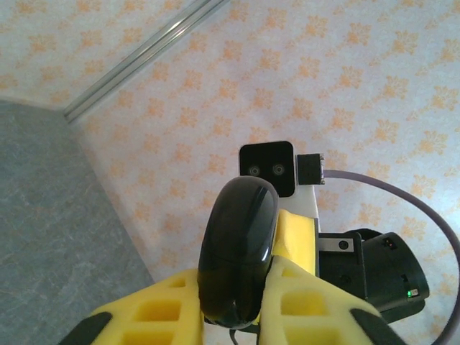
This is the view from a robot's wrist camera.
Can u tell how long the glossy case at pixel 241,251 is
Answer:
Around 43 mm, longest side.
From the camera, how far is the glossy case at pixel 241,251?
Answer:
Its depth is about 74 mm.
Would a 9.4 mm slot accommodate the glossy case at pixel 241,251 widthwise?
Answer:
no
